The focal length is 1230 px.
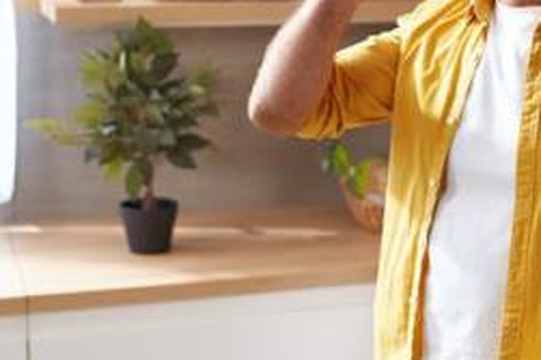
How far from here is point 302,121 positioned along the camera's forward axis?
175 cm

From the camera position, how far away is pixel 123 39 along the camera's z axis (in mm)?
2487

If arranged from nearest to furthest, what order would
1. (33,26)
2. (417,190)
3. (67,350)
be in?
(417,190)
(67,350)
(33,26)

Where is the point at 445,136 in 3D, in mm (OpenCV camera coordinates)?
(229, -56, 1604)

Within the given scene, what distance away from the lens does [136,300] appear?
226cm

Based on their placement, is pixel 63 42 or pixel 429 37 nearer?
pixel 429 37

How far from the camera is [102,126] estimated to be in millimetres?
2467

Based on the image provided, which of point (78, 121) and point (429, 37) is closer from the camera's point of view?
point (429, 37)

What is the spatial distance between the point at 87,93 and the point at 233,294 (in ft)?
1.93

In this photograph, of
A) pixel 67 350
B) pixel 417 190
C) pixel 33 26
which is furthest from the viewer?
pixel 33 26

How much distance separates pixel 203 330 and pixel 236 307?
0.07m

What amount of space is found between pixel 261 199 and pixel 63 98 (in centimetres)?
52

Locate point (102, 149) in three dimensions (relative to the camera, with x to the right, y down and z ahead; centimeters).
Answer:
(-33, -6, 247)

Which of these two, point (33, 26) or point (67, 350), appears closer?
point (67, 350)

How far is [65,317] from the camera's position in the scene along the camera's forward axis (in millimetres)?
2241

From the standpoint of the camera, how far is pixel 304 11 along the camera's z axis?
5.54 feet

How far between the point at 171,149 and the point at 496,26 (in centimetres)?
100

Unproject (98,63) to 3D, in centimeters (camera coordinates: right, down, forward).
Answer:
(-34, -23, 246)

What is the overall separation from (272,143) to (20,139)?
1.89 feet

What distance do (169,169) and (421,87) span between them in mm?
1239

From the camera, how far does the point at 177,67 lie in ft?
9.16

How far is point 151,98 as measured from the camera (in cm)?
246

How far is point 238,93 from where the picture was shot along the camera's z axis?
9.33ft
